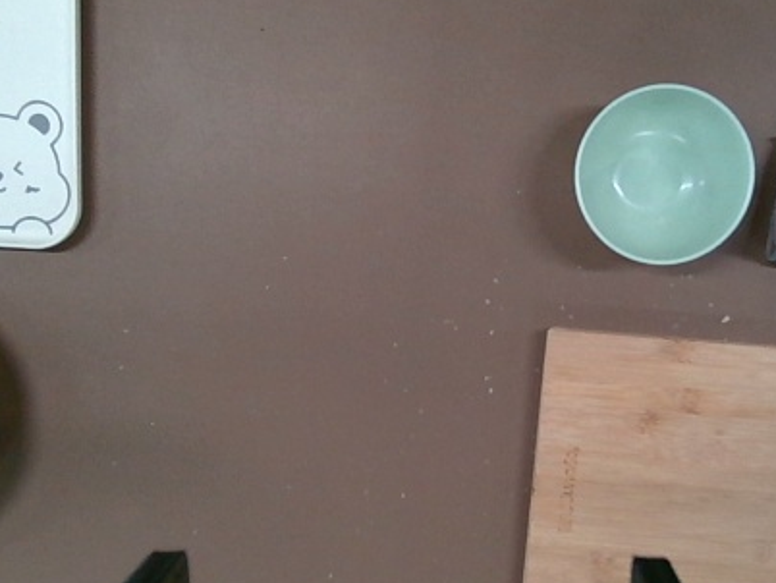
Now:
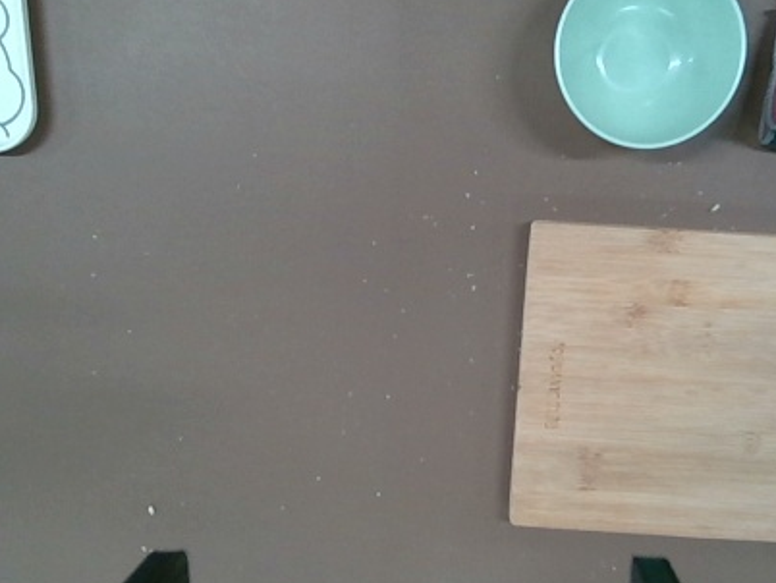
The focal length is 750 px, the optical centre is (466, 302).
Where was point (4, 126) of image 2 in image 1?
[49, 224]
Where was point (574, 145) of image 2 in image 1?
[590, 258]
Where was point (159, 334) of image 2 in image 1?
[181, 428]
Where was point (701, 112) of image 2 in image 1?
[712, 231]
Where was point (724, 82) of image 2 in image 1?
[734, 204]
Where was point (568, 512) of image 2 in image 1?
out of view
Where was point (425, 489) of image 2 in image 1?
out of view
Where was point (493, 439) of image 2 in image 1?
[506, 541]
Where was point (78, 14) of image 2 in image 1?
[126, 123]
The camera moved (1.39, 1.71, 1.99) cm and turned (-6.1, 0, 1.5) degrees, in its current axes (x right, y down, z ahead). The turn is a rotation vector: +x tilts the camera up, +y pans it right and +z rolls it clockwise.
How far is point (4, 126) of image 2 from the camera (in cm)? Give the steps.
Match in image 1: (49, 224)
Lens distortion: small
Without the rotation = (49, 224) rotated by (6.1, 0, -1.5) degrees = (39, 153)
Disparity in x = 39 - 4 = 35 px
Pixels from centre = 39 - 466 = -427 px
Depth = (focal length * move right - pixels from centre * move ahead) / disparity = (750 * 1.39 - (-427) * 1.99) / 35 = (1042.5 - (-849.73)) / 35 = 1892.23 / 35 = 54.1 cm
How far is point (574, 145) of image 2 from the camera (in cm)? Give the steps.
Match in image 1: (590, 258)
Lens distortion: small
Without the rotation = (590, 258) rotated by (6.1, 0, -1.5) degrees = (589, 174)
Disparity in y = 174 - 145 = 29 px
Pixels from centre = 174 - 302 = -128 px
Depth = (focal length * move down - pixels from centre * move ahead) / disparity = (750 * 1.71 - (-128) * 1.99) / 29 = (1282.5 - (-254.72)) / 29 = 1537.22 / 29 = 53.0 cm
